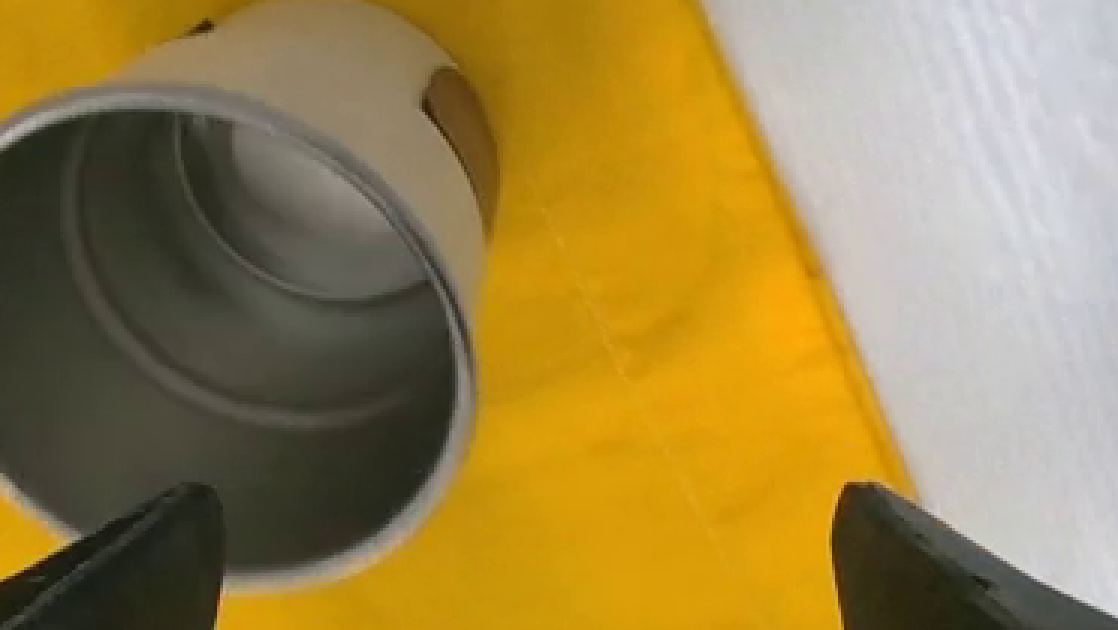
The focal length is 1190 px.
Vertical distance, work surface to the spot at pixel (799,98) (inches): 0
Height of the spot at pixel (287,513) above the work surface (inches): 3
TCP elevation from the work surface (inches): 4
